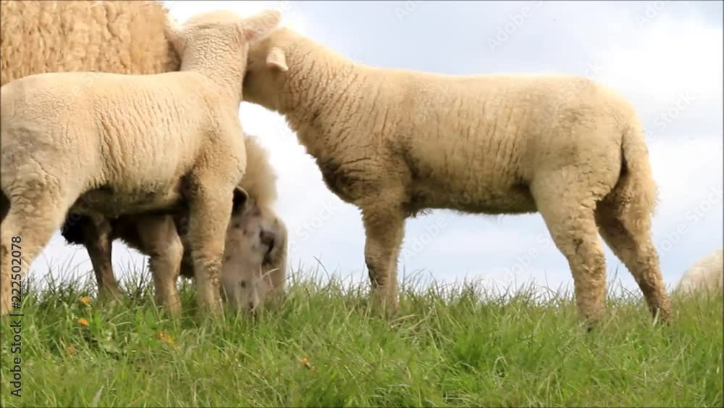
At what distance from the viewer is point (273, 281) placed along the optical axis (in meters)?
13.4

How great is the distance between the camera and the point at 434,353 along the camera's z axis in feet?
36.8

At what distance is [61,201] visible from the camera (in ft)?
34.1

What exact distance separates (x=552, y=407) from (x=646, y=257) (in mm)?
3791

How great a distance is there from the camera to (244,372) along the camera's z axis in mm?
10367

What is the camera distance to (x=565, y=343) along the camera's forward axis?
1142cm

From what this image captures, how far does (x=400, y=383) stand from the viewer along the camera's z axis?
10164 mm

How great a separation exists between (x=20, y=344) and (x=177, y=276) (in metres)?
2.38

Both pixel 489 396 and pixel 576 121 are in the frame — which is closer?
pixel 489 396

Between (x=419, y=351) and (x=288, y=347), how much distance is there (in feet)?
2.18

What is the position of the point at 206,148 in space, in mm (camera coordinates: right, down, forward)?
(-801, -284, 11992)

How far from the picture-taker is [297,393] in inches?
390

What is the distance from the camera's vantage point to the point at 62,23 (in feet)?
42.3

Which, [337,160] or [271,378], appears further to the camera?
[337,160]

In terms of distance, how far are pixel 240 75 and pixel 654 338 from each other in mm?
2756

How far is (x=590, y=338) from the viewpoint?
1202 cm

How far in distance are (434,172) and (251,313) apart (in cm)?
136

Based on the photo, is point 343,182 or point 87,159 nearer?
point 87,159

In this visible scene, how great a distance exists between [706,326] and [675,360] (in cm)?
163

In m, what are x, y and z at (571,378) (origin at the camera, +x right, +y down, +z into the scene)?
(0.97, 0.81, 10.79)

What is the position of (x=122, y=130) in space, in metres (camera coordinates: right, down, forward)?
(-1.12, -0.35, 10.93)
